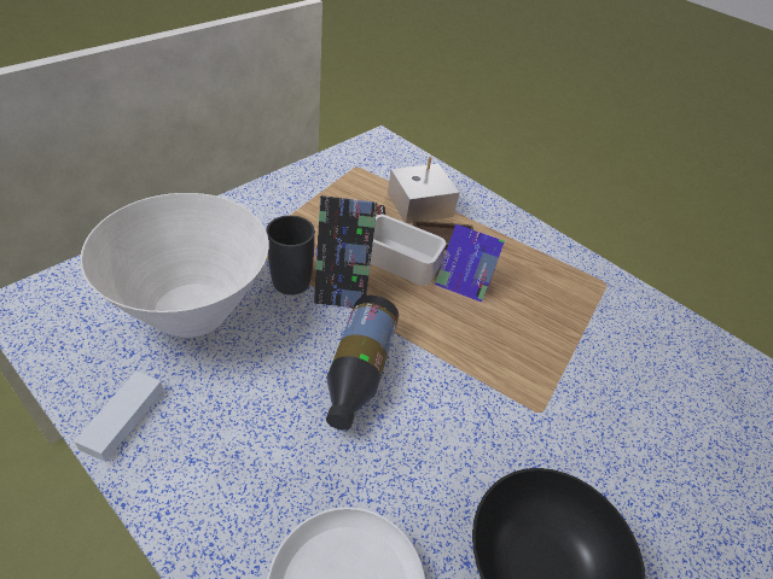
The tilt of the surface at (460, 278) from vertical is 34°.
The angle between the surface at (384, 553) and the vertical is 89°.
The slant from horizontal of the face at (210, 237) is 63°.
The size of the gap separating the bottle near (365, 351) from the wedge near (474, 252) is 11.8 centimetres.
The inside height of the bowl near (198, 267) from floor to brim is 11.4 centimetres.
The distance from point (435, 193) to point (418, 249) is 10.6 centimetres.
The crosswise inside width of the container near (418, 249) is 5.7 centimetres.
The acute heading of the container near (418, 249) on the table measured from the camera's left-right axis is 26°.
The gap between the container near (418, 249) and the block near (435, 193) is 5.2 centimetres.
